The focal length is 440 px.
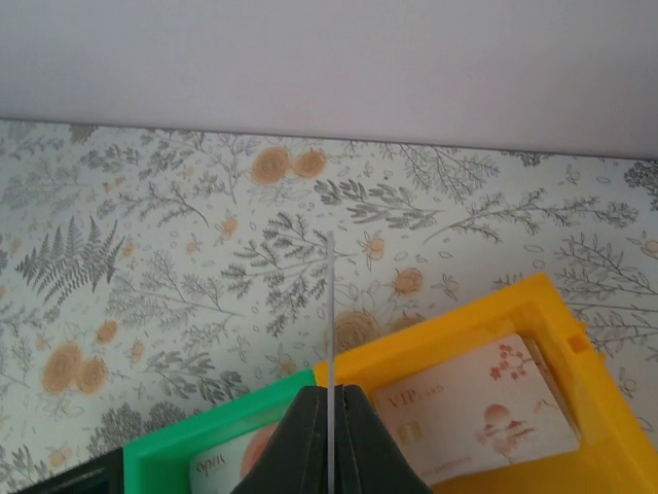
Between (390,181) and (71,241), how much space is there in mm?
348

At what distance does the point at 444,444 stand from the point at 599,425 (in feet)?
0.261

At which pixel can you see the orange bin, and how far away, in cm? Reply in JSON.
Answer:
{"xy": [467, 320], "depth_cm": 20.4}

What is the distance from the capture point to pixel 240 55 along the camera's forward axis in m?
0.329

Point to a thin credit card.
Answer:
[329,308]

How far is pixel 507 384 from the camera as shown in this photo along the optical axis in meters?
0.229

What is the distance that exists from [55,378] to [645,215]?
479 mm

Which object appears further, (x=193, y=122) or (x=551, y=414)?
(x=193, y=122)

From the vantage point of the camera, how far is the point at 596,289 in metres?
0.259

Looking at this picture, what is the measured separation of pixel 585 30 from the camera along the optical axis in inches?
8.44

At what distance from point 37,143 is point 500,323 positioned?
0.622 metres

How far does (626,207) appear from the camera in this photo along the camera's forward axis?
0.889 feet

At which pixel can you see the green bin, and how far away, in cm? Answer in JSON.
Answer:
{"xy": [209, 421], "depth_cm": 23.1}

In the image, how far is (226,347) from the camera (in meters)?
0.340

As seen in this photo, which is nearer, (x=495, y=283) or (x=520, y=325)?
(x=520, y=325)

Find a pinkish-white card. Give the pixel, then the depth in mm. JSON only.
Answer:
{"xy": [481, 407], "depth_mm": 229}

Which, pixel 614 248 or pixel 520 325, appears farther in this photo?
pixel 614 248

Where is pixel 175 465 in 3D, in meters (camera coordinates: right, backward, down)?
(-0.091, -0.257, 0.129)

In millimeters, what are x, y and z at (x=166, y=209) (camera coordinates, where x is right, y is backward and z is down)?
(-159, -431, -37)

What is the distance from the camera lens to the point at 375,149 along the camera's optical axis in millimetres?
363

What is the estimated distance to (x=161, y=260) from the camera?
40.4 centimetres
